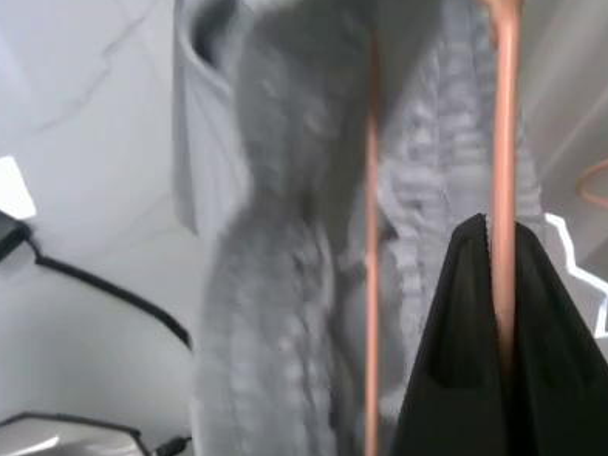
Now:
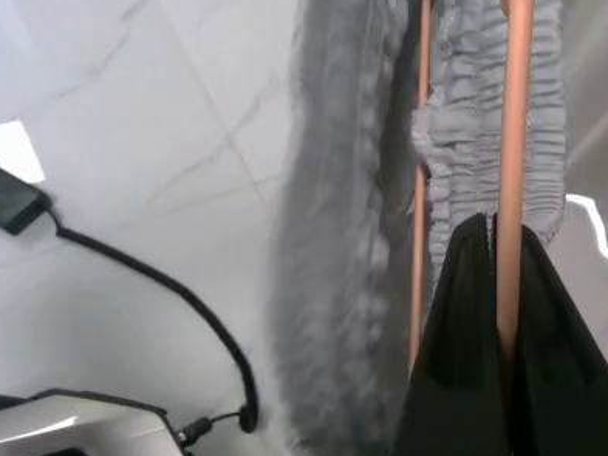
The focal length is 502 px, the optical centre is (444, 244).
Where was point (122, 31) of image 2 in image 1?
[105, 65]
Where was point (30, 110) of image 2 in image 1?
[18, 143]
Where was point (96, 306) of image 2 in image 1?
[74, 332]
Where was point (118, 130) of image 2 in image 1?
[99, 160]
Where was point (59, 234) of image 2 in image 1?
[38, 262]
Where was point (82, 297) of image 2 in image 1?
[60, 323]
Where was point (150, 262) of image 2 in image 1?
[129, 287]
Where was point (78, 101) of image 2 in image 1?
[60, 132]
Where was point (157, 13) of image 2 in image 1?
[139, 47]
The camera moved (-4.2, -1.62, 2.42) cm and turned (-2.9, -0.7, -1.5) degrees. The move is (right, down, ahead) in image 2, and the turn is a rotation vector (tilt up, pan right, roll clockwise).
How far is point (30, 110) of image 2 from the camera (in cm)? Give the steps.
In image 1: (18, 143)
Lens distortion: too large to triangulate
Estimated depth ≈ 108.9 cm
